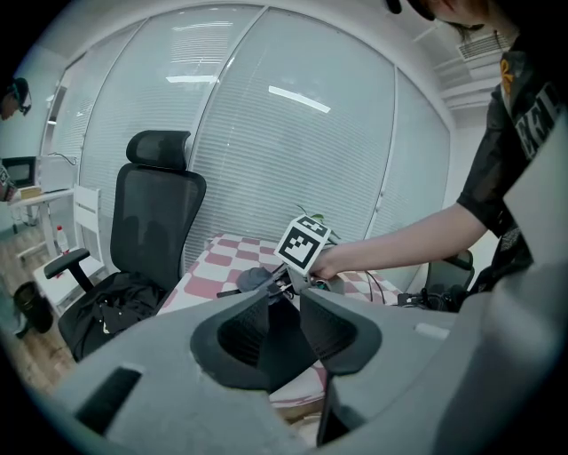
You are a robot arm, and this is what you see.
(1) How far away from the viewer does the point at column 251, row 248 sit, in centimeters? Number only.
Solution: 55.6
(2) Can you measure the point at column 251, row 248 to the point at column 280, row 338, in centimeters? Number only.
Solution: 39.4
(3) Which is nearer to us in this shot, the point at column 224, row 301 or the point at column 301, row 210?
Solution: point at column 224, row 301
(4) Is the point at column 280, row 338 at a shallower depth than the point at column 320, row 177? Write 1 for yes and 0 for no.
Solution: 1
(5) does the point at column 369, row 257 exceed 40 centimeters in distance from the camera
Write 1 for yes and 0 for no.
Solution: 0
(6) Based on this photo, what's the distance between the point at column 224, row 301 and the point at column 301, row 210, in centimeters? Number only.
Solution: 65.4
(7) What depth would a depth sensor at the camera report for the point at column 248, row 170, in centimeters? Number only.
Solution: 61.5
